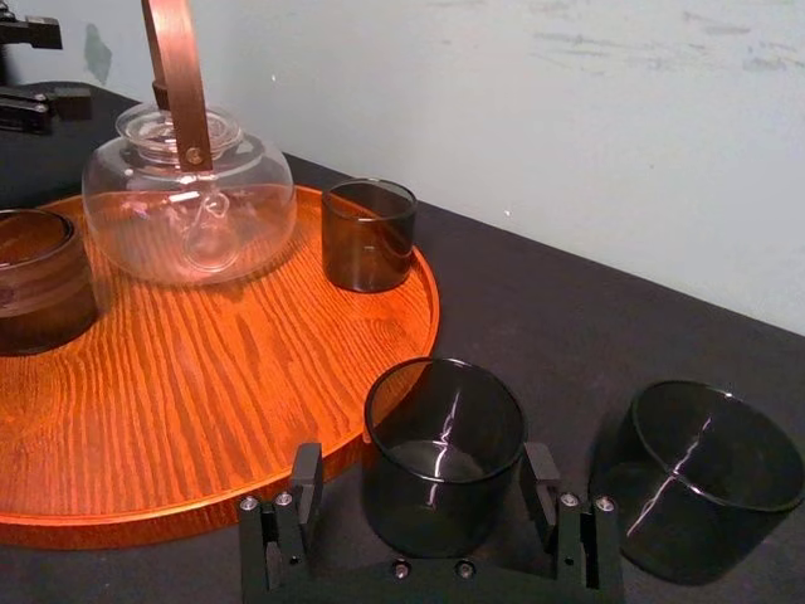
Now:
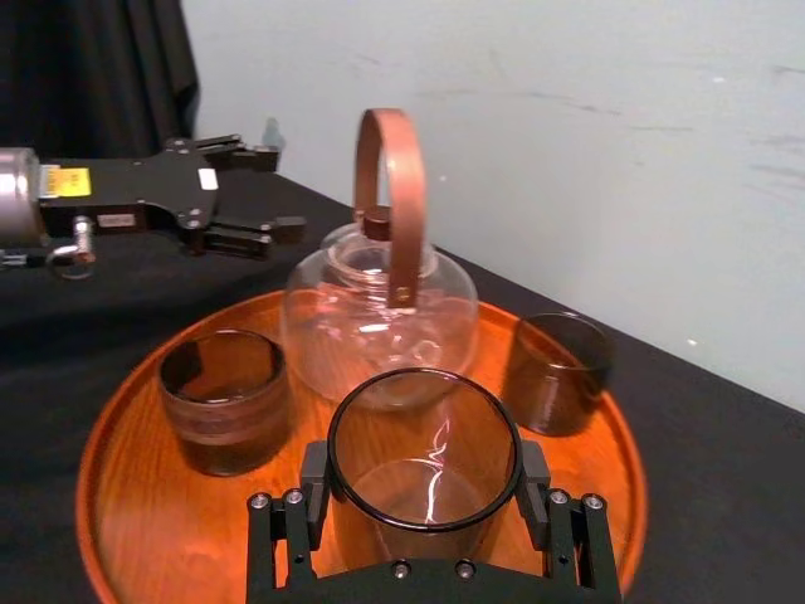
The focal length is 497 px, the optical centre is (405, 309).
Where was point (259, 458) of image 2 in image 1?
[62, 334]
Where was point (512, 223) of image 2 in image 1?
[345, 117]
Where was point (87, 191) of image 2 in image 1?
out of view
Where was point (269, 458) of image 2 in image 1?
[76, 335]
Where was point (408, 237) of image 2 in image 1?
[186, 93]
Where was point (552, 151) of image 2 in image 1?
[371, 37]
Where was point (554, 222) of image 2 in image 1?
[381, 111]
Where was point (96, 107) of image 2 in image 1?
out of view
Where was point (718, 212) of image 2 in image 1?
[514, 83]
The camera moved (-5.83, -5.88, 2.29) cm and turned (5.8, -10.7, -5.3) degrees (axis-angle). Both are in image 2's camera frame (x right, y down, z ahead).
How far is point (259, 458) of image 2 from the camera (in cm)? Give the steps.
Same point in image 1: (62, 334)
Lens distortion: small
With the camera's turn undone = (62, 334) rotated by (-5.8, 10.7, 5.3) degrees = (180, 355)
Parallax in y = 355 - 458 = -103 px
Pixels from centre = 355 - 309 = 46 px
Depth = (focal length × move down - pixels from centre × move ahead) / parallax = (497 × (-5.88) - 46 × 2.29) / (-103) = (-2922.36 - 105.34) / (-103) = -3027.7 / (-103) = 29.4 cm
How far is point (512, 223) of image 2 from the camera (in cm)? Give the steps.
Same point in image 1: (345, 117)
Lens distortion: small
With the camera's turn undone = (345, 117) rotated by (-5.8, 10.7, 5.3) degrees = (454, 173)
Parallax in x = 454 - 512 = -58 px
Pixels from centre = 454 - 405 = 49 px
Depth = (focal length × move right - pixels from centre × move ahead) / parallax = (497 × (-5.83) - 49 × 2.29) / (-58) = (-2897.51 - 112.21) / (-58) = -3009.72 / (-58) = 51.9 cm
